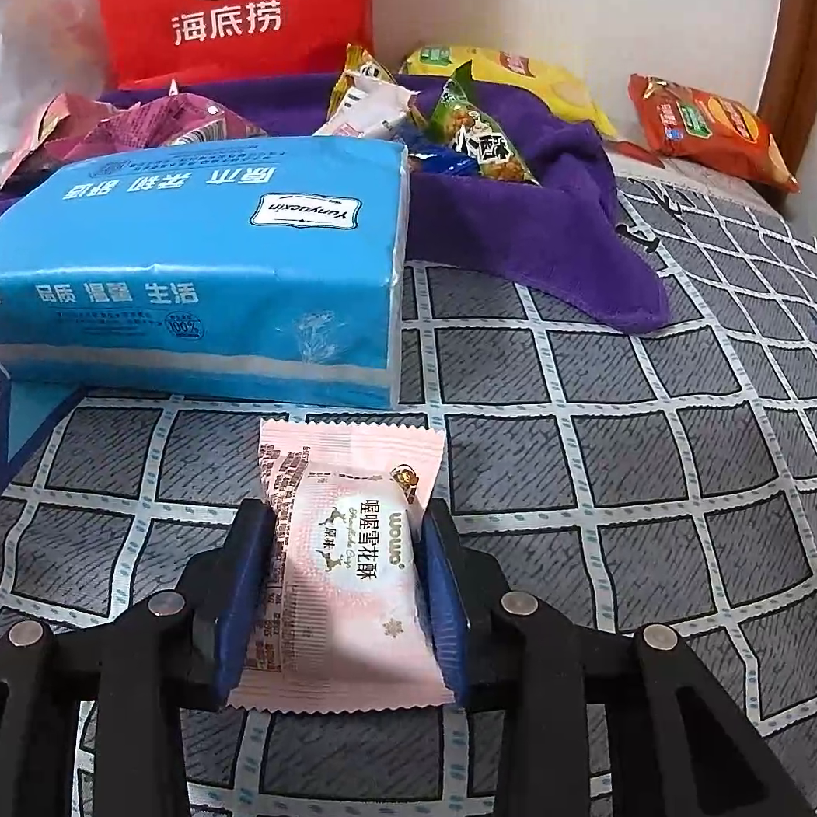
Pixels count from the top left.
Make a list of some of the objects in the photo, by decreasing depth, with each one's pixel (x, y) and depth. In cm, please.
yellow snack bag: [566, 96]; 31.3 cm
yellow snack bag: [359, 61]; 22.0 cm
green snack packet: [456, 122]; 20.3 cm

